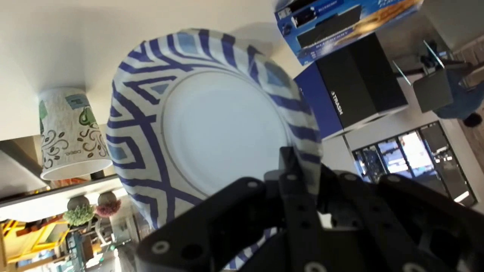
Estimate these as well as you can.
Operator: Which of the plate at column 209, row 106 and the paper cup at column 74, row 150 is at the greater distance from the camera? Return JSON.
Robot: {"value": "paper cup"}
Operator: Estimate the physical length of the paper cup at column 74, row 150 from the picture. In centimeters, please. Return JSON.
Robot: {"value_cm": 13}
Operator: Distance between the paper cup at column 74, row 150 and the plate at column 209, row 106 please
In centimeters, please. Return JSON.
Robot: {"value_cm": 26}
